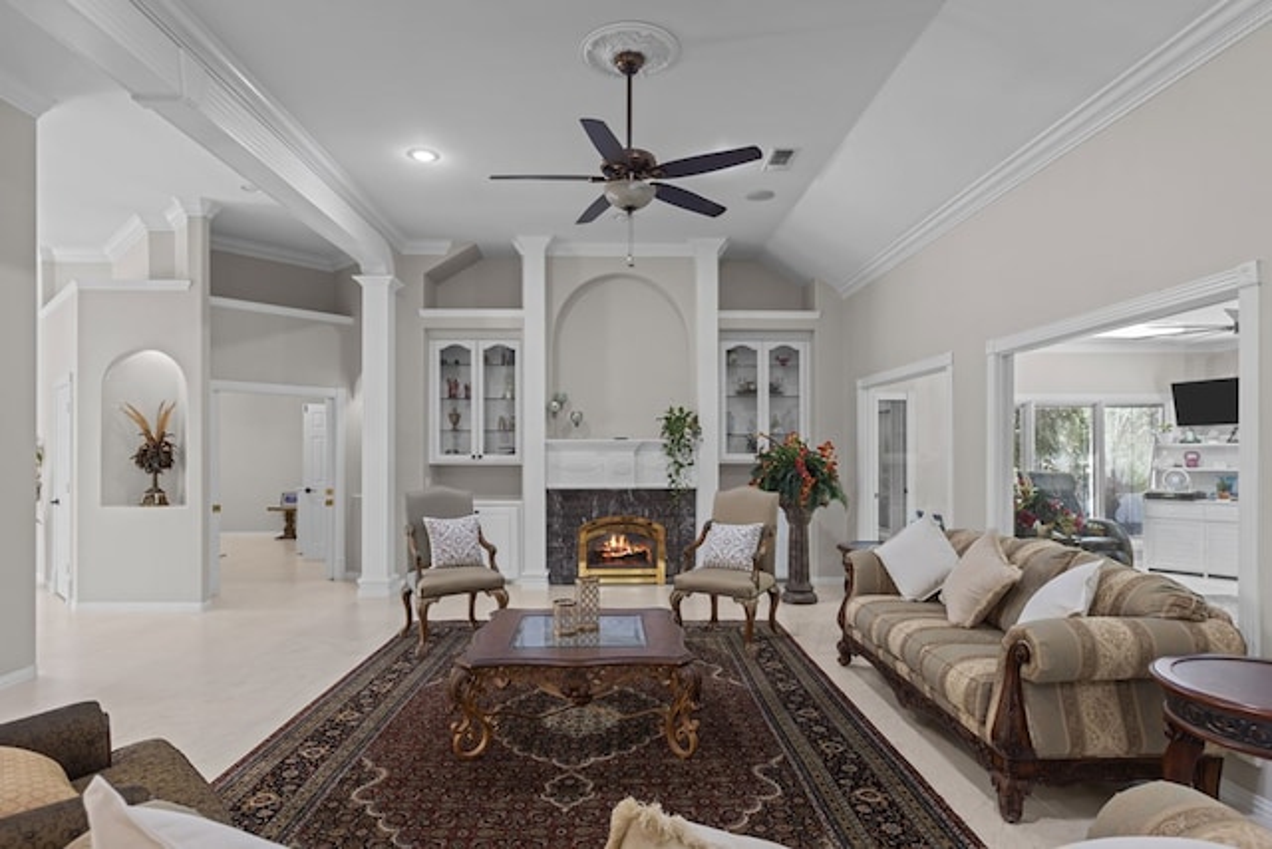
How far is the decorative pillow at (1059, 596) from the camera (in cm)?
309.2
